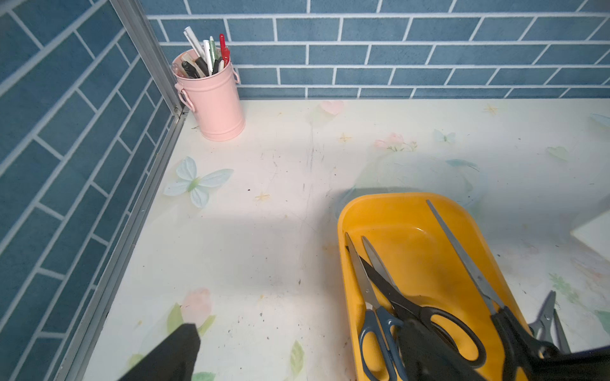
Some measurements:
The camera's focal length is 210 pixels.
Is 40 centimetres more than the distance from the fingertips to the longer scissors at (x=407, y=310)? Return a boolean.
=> True
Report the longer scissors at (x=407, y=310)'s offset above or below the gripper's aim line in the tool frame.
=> 12.6 centimetres down
